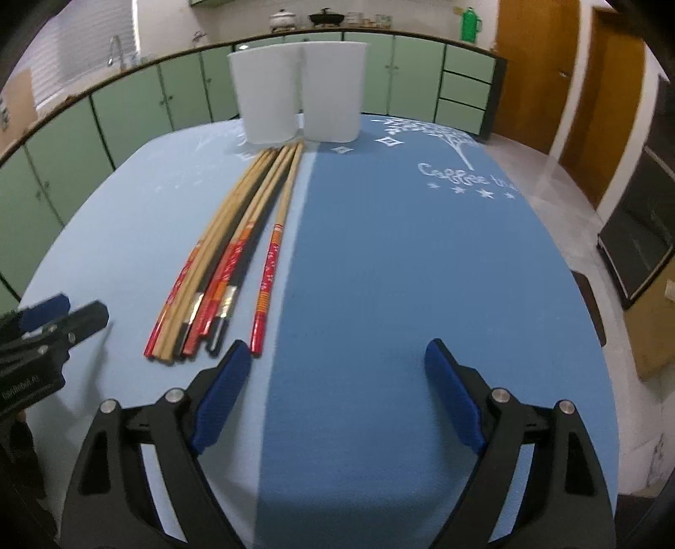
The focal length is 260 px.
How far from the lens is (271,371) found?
0.114m

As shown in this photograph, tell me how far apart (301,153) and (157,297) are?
0.191 m

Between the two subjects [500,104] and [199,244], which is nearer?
[199,244]

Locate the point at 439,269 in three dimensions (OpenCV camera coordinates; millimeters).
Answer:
(63, -4, 154)

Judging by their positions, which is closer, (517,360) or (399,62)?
(517,360)

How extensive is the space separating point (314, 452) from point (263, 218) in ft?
0.506

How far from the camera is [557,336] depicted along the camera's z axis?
0.119 m

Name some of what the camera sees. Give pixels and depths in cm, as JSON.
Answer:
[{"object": "darker blue mat", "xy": [404, 262], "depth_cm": 15.7}]

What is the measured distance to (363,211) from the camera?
18.7cm

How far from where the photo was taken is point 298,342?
0.124 m

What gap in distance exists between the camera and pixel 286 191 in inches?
7.86

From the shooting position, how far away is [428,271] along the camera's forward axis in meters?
0.153

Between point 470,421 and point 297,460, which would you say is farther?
point 297,460

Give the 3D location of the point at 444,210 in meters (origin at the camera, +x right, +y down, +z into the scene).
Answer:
(0.085, -0.053, 0.192)

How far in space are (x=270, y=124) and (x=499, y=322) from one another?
11.61 inches

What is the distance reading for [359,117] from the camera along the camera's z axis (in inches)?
10.01

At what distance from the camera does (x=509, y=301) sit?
0.138 metres

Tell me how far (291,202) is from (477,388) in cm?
17.6
